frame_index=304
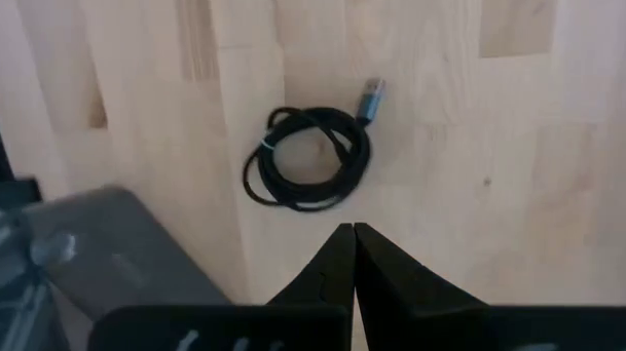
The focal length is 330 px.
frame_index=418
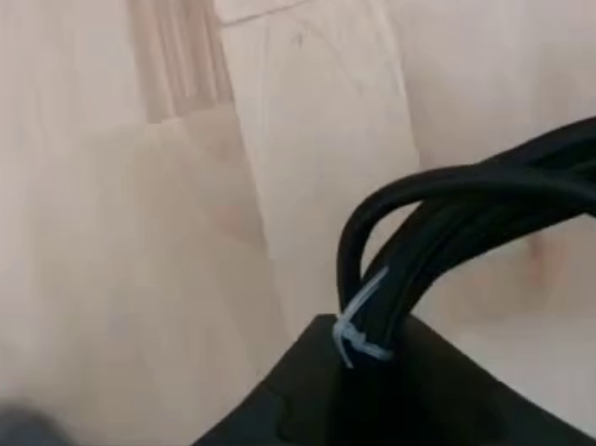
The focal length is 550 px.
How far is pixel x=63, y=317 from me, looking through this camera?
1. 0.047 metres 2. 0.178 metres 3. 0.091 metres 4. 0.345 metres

2

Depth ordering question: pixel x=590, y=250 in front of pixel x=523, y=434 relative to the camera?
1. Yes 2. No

2

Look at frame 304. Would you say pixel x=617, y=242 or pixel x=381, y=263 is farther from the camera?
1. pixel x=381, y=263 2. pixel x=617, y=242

2

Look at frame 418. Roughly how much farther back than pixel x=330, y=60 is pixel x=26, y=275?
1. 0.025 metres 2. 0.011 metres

1

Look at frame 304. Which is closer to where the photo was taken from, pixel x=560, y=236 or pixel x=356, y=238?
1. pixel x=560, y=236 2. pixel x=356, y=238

2

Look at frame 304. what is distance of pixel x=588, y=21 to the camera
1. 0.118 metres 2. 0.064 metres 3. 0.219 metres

3

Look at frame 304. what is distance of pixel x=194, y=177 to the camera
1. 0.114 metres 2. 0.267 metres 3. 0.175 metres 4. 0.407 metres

2

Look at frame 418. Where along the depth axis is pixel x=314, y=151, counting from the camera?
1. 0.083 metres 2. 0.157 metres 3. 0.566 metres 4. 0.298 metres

2

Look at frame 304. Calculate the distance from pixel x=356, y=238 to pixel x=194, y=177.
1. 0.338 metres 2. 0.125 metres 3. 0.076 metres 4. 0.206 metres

4

